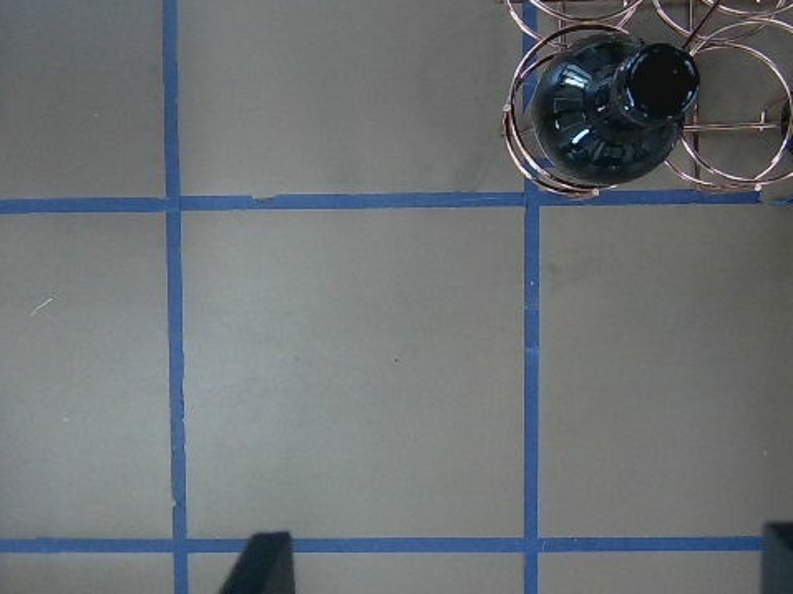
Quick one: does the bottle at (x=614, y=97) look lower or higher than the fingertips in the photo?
higher

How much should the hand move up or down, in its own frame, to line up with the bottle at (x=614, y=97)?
up: 10.7 centimeters

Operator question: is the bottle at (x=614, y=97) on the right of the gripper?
yes

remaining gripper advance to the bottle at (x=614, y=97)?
13.2 centimeters

